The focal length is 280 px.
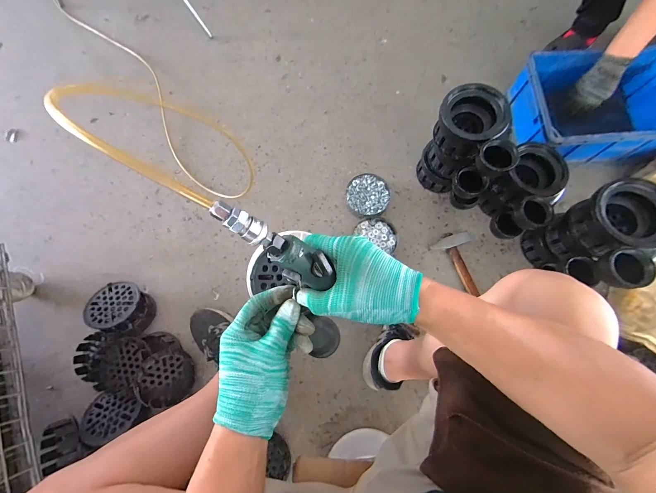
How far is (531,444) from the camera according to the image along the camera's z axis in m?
0.30

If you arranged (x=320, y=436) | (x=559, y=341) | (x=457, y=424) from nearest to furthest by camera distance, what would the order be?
(x=559, y=341) < (x=457, y=424) < (x=320, y=436)

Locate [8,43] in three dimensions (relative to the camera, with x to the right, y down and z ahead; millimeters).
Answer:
(-1166, -739, 1020)

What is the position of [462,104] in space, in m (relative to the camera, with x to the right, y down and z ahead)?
(0.315, -0.332, 0.655)

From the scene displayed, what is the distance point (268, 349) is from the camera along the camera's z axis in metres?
0.28

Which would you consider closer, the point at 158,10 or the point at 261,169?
the point at 261,169

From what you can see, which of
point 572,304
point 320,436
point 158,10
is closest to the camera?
point 572,304

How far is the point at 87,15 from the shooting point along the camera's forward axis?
1042 mm

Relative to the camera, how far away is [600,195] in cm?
55.9

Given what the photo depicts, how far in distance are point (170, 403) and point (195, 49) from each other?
3.763 feet

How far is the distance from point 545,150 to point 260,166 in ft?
2.55

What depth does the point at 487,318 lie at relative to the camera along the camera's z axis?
9.99 inches

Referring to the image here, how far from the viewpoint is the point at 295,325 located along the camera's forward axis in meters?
0.32

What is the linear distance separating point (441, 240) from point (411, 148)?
1.021ft

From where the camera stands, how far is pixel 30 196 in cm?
88.4

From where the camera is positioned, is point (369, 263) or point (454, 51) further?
point (454, 51)

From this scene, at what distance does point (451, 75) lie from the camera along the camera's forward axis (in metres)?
0.92

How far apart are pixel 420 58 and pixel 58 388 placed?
1.48 metres

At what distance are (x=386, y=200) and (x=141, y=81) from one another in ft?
3.05

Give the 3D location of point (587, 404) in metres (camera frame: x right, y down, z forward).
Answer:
(0.220, 0.134, 0.237)

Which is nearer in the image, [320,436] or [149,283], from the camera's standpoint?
[320,436]

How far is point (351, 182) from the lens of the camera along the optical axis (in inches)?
33.07

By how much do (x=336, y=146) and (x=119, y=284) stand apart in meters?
0.74
